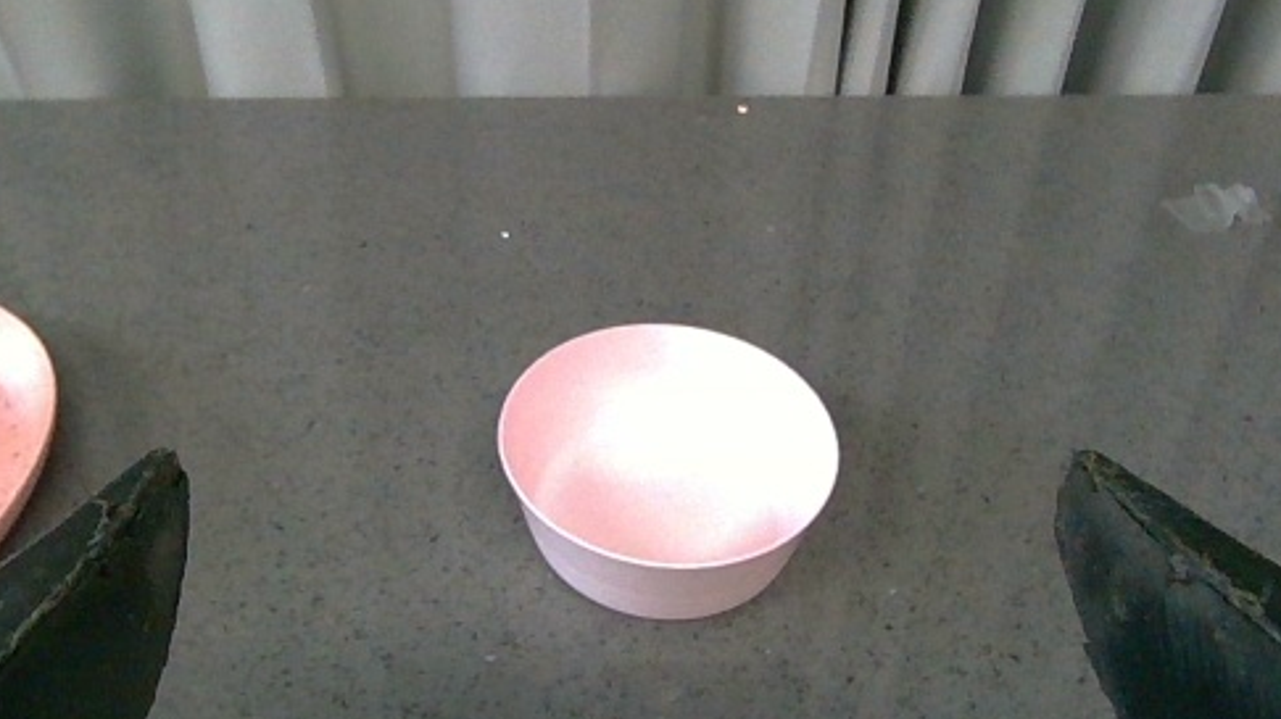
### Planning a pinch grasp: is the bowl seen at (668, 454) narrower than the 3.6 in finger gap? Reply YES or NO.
NO

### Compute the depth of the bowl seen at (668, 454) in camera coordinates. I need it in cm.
43.3 cm

